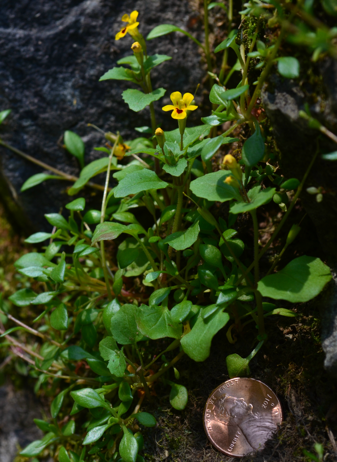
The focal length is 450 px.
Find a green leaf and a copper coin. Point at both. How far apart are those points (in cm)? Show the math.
Green leaf: pixel (296, 280), depth ~ 10.3 cm
Copper coin: pixel (241, 416), depth ~ 11.4 cm
Difference in the image plane ~ 3.7 cm
Depth difference = 11.4 - 10.3 = 1.1 cm
Distance = sqrt(difference in the image plane**2 + depth difference**2) = sqrt(3.7**2 + 1.1**2) = 3.9 cm
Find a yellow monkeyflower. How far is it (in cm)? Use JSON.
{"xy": [180, 105], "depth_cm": 11.9}
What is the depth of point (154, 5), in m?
0.163
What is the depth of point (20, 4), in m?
0.164
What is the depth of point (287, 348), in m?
0.119
